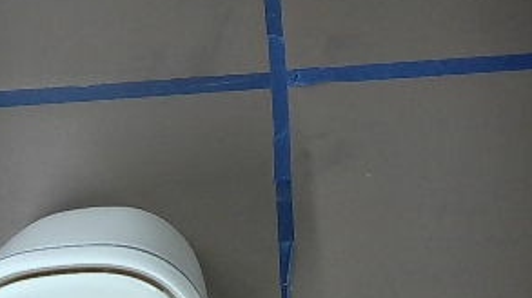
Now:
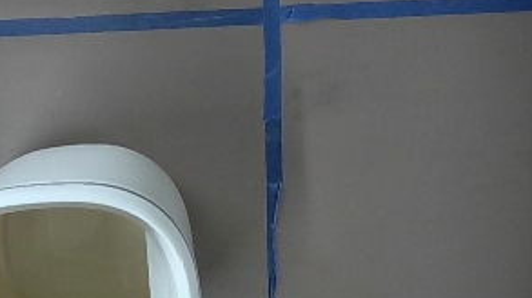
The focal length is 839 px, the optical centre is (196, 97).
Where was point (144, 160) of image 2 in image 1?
[159, 221]
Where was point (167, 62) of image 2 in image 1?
[179, 127]
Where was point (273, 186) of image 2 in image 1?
[285, 244]
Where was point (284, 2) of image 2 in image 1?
[290, 67]
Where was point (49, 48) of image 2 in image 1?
[65, 115]
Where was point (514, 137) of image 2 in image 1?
[519, 192]
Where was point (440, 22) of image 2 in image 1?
[441, 82]
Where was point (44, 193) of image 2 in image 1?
[64, 258]
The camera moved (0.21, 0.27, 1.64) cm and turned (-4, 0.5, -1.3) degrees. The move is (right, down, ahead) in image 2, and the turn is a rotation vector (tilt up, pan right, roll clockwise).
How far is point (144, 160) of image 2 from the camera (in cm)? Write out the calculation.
In image 1: (159, 221)
Lens distortion: small
Without the rotation = (159, 221) rotated by (4, -0.5, 1.3) degrees = (150, 161)
Shift in x = 150 − 144 = 6 px, too small to triangulate
Depth by eye ≈ 48.0 cm
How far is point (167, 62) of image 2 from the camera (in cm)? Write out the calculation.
In image 1: (179, 127)
Lens distortion: small
Without the rotation = (179, 127) rotated by (4, -0.5, 1.3) degrees = (172, 68)
Shift in y = 68 − 62 = 6 px, too small to triangulate
Depth by eye ≈ 49.5 cm
